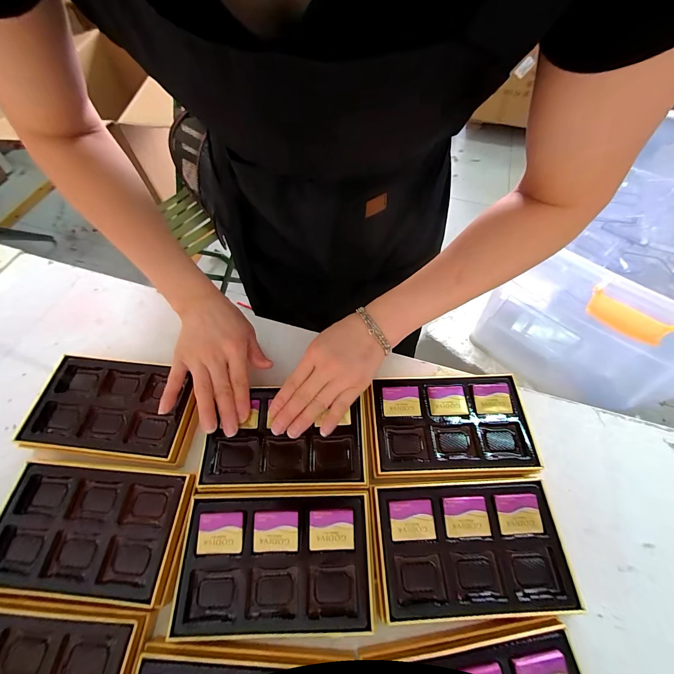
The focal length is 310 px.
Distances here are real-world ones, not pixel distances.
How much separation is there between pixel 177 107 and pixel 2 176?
1552mm

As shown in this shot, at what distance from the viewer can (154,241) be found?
337 millimetres

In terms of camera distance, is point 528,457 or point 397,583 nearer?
point 397,583

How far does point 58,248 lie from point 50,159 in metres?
1.66

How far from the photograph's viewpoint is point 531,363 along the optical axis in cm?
82.2

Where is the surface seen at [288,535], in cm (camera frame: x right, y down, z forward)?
(-4.3, 17.6, 27.5)

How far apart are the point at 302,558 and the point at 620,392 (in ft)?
2.66

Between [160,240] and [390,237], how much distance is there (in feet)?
0.92

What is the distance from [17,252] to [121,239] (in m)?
0.30

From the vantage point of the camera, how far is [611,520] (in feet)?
1.01

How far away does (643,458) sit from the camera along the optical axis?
13.41 inches

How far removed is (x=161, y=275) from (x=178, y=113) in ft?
3.24

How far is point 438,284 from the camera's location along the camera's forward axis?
0.997 feet

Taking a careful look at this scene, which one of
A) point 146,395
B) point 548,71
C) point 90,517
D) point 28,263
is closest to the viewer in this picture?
point 548,71

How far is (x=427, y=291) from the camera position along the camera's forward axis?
30.9cm

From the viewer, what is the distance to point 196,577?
0.866ft

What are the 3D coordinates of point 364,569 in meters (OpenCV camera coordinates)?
(0.024, 0.198, 0.264)

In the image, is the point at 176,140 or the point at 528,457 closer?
the point at 528,457

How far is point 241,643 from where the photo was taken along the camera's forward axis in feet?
0.84

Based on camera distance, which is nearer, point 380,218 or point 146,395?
point 146,395

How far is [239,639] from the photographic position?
10.15 inches

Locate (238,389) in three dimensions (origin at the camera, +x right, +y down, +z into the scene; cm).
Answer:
(-10.5, 5.6, 32.9)

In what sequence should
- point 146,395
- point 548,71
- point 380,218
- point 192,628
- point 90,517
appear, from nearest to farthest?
point 548,71, point 192,628, point 90,517, point 146,395, point 380,218
